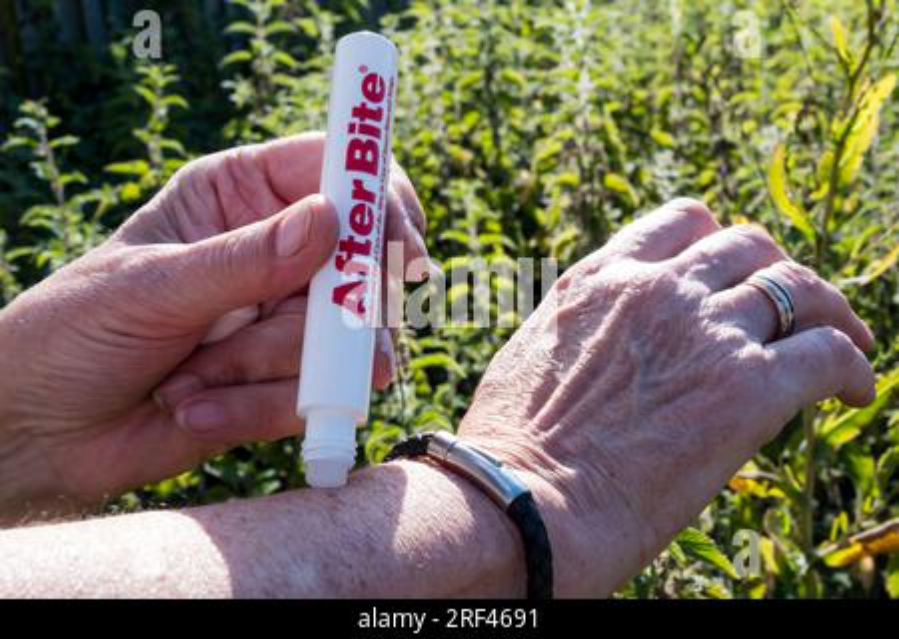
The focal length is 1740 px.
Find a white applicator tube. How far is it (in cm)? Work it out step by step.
Position in the image: (350, 260)
Edges: (326, 484), (370, 32)
Span in pixels = sqrt((370 - 326)^2 + (484 - 32)^2) = 454 px
Actual span ≈ 11.7 cm
Distance = focal length * actual span / span in pixels = 1740 * 11.7 / 454 = 44.8 cm
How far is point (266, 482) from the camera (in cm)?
65.9
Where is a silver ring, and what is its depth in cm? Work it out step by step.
Position in the image: (778, 302)
Edges: (762, 274), (792, 332)
Span in pixels = sqrt((792 - 762)^2 + (332 - 274)^2) = 65 px
Actual span ≈ 1.7 cm
Distance = focal length * actual span / span in pixels = 1740 * 1.7 / 65 = 45.5 cm
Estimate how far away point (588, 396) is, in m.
0.442
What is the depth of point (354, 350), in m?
0.434
